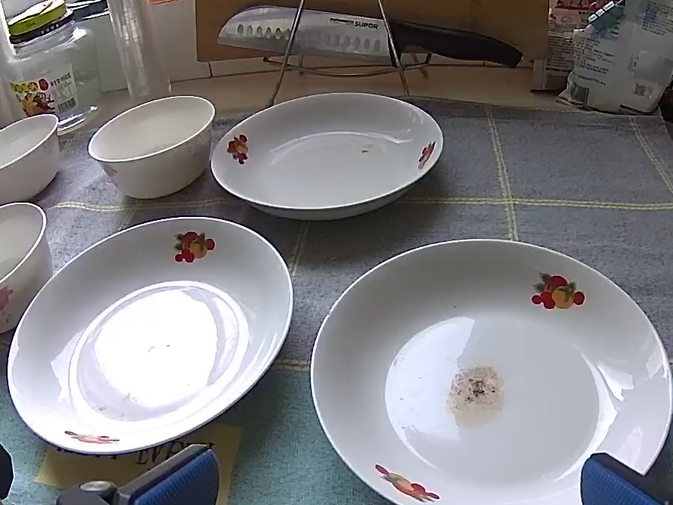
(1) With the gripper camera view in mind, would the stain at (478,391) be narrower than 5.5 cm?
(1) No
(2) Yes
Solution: 2
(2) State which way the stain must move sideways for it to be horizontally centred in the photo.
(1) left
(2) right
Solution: 1
